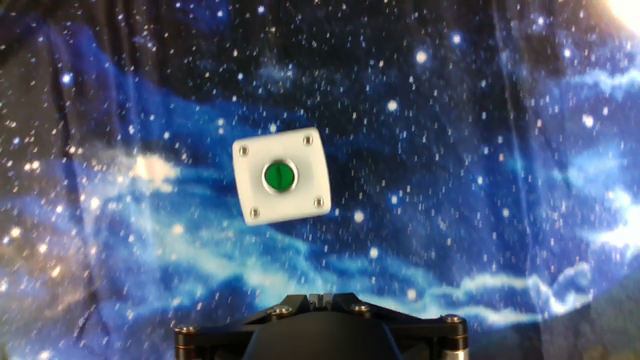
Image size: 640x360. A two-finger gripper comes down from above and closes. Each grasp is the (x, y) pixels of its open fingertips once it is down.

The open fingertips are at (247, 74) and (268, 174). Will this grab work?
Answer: No

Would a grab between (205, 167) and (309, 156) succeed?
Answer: No

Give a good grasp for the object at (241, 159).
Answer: [[233, 184], [335, 168]]

